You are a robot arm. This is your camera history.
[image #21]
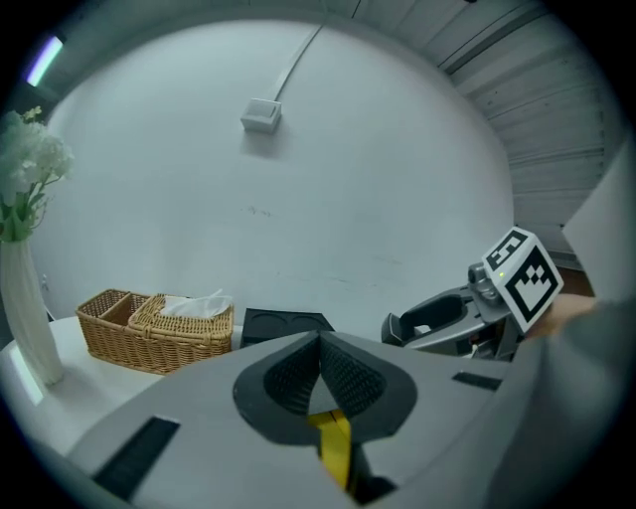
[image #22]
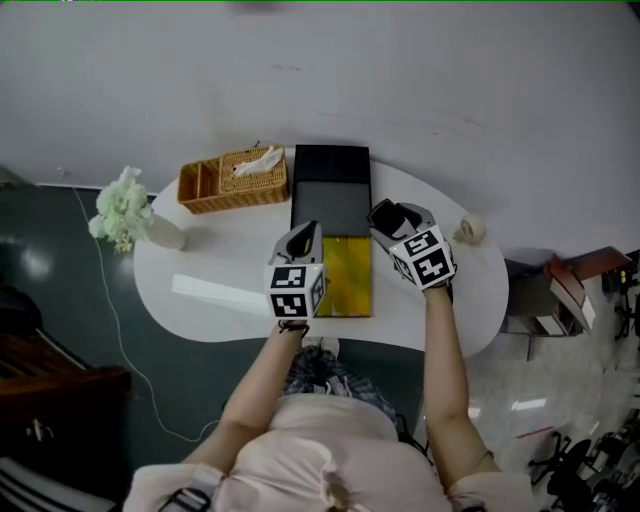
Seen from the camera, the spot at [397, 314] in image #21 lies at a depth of 0.49 m.
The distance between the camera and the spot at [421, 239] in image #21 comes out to 0.48 m.
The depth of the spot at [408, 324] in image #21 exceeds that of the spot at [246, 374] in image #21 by 0.15 m.
